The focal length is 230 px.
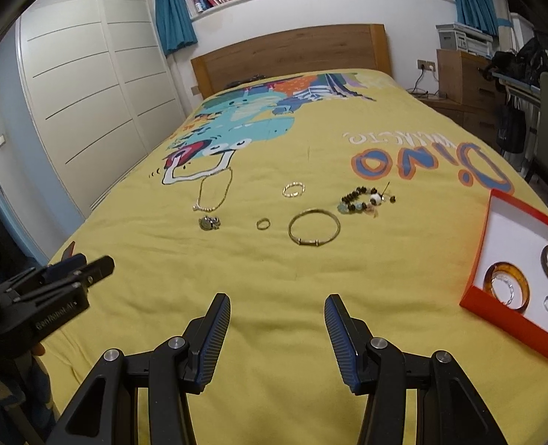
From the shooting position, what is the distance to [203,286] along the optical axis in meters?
0.27

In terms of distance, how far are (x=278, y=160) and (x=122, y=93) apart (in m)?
1.45

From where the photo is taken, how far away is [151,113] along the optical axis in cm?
144.0

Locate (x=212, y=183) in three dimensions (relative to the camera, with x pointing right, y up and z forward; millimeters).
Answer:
(-134, 86, 480)

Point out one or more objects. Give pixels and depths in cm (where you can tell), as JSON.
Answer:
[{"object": "bed", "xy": [309, 339], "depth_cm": 18.9}, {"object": "beaded bracelet", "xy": [365, 200]}, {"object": "red box", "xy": [476, 253]}, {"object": "gold bangle", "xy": [314, 224]}, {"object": "thin gold hoop", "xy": [293, 189]}, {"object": "small gold ring", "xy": [263, 223]}]

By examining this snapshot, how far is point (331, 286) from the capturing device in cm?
22.8

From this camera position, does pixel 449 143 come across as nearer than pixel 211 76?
Yes

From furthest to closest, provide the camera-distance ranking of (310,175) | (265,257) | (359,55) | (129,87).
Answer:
(359,55)
(129,87)
(310,175)
(265,257)

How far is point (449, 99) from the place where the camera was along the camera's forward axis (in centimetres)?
116.1

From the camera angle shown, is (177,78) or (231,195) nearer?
(231,195)

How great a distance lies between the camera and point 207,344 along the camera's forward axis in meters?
0.07

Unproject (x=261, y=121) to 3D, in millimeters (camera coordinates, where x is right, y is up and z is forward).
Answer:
(-47, 380, 801)

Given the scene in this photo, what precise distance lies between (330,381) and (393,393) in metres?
0.13

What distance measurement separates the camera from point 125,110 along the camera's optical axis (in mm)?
1176

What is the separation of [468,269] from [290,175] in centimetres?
33.0

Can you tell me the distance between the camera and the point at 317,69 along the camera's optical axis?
1.43 m

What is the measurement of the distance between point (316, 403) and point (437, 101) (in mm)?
1759

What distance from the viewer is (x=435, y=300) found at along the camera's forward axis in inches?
7.09
